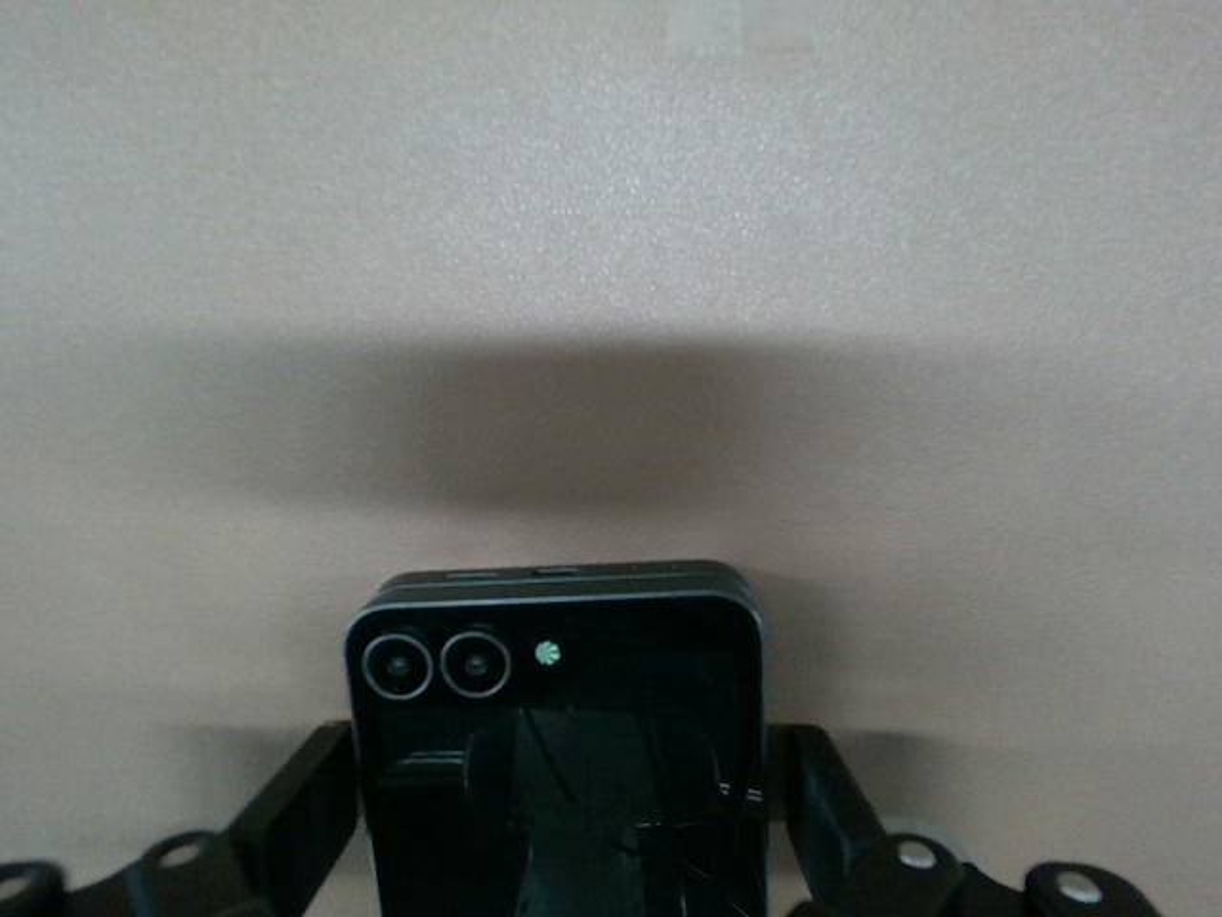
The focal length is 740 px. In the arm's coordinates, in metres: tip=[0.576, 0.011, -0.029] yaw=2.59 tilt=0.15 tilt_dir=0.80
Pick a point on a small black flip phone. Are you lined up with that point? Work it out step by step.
Small black flip phone: pixel (560, 767)
Where the gripper would land: (570, 746)
Error right in the image ~ 0.002 m
Error up in the image ~ 0.018 m, after correcting for the viewing angle (in raw pixels, the point is below the landing spot)
Image right, in the arm's axes = (cos(yaw), sin(yaw)) = (cos(2.59), sin(2.59)) = (-0.852, 0.524)
Image up, in the arm's axes = (-sin(yaw), cos(yaw)) = (-0.524, -0.852)
Move = error right * image right + error up * image up = 0.002 * (-0.852, 0.524) + 0.018 * (-0.524, -0.852) = (-0.011, -0.014) m
Goal = tip + move = (0.576, 0.011) + (-0.011, -0.014) = (0.565, -0.003) m
Length of the move = sqrt((-0.011)**2 + (-0.014)**2) = 0.018 m
Lined up (within 0.02 m)? 0.018 < 0.02, so yes
